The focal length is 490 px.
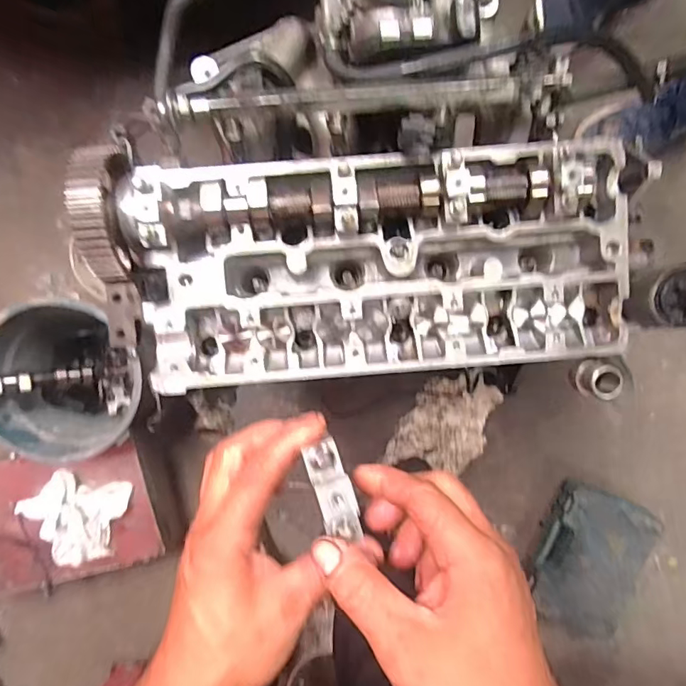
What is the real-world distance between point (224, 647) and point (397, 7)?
0.472 meters

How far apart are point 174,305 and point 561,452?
2.889 ft

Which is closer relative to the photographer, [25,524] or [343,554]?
[343,554]

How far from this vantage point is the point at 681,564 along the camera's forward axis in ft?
3.355

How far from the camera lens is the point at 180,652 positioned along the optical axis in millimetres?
245

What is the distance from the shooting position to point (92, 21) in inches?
38.35

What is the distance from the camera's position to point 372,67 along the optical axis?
427 mm

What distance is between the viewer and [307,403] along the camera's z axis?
3.219ft

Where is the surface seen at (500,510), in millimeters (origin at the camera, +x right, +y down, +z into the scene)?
(323, 344, 1010)

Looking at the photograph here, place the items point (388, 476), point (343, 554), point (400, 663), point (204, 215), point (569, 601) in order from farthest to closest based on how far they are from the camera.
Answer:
point (569, 601), point (204, 215), point (388, 476), point (343, 554), point (400, 663)

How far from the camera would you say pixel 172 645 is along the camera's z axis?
25.0 cm

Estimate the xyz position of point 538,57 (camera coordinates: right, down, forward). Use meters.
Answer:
(0.170, -0.249, 0.428)

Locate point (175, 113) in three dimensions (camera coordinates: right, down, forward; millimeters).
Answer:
(-143, -195, 418)

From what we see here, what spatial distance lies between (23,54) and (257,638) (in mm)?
1233

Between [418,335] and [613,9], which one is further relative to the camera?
[613,9]

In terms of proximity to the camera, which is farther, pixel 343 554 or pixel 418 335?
pixel 418 335

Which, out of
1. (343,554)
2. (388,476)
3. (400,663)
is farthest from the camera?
(388,476)

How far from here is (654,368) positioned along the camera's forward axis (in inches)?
39.64

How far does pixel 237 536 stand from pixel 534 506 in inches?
36.41

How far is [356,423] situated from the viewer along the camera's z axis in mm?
990

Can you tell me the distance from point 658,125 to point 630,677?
1123 mm

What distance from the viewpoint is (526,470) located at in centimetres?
102.2

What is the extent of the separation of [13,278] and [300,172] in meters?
0.883
